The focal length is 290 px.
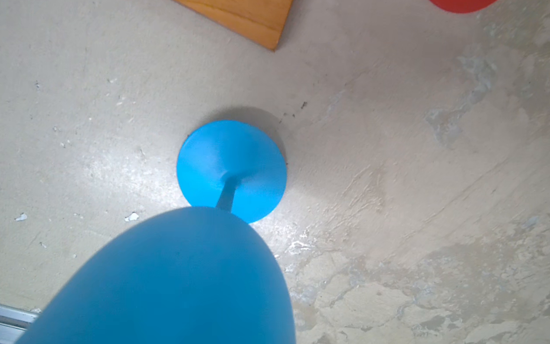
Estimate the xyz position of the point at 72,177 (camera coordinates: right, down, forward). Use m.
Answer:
(-0.144, 0.005, 0.222)

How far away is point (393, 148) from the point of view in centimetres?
21.2

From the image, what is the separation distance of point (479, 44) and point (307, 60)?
11.5cm

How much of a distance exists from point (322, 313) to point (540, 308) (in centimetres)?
20.6

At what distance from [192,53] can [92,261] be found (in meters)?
0.151

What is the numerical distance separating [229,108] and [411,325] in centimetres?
23.7

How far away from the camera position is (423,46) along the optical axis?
19.5 centimetres

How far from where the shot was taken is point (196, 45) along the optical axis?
0.198 metres

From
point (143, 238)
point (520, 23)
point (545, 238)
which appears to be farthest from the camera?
point (545, 238)

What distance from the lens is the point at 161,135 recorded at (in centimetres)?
21.3

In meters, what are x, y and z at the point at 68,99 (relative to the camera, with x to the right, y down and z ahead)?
(-0.134, -0.043, 0.208)

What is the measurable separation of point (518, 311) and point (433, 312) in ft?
0.271

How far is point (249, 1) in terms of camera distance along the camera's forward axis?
0.565 ft

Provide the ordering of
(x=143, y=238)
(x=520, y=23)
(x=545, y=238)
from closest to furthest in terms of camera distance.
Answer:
1. (x=143, y=238)
2. (x=520, y=23)
3. (x=545, y=238)

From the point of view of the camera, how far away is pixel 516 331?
25.2 cm

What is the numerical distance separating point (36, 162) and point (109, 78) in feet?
0.261

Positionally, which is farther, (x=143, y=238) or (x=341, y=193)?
(x=341, y=193)

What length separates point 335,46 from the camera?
7.73 inches

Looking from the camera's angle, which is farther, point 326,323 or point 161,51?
point 326,323

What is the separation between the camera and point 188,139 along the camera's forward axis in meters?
0.203

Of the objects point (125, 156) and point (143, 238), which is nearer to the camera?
point (143, 238)

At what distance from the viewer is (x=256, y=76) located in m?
0.202

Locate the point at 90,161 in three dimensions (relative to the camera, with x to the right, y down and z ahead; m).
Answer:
(-0.129, -0.005, 0.219)
